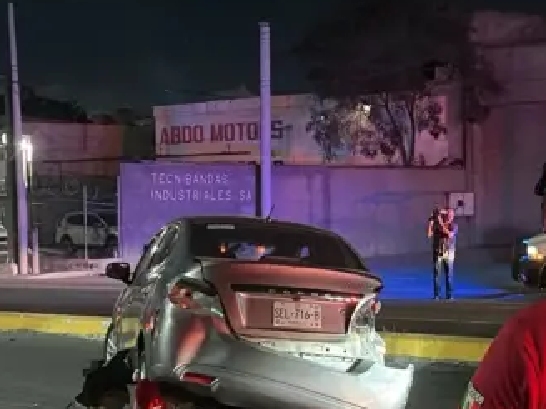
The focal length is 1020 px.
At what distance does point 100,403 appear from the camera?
7.50 meters

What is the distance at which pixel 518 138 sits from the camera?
3312 centimetres

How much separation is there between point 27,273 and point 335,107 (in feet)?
40.7

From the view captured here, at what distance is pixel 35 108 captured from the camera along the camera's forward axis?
63.1 m

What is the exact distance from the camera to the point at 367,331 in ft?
22.3

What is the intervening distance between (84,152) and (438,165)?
22.7 m

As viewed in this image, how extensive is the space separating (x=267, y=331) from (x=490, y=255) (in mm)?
24892

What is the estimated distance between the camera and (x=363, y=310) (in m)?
6.76

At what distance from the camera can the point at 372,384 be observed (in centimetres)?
642

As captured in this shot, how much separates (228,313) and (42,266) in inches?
879

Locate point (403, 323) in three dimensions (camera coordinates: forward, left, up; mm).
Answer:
(13868, -1795, -1637)

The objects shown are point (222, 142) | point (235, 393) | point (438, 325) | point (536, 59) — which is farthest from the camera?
point (222, 142)

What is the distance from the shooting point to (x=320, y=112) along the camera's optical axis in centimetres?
3517

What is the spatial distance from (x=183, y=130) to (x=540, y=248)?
2830cm

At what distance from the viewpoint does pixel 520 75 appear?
3182 centimetres

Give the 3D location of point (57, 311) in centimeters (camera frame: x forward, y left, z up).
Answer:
(1584, 328, -165)

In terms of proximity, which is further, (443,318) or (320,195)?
(320,195)

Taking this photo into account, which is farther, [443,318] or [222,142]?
[222,142]

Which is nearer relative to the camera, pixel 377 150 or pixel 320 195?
pixel 320 195

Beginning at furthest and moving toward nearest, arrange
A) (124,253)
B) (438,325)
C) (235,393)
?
(124,253) > (438,325) > (235,393)

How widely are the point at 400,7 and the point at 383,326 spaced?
804 inches

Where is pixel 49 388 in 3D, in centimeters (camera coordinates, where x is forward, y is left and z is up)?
(926, 200, -165)

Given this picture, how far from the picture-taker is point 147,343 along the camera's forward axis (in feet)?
22.3
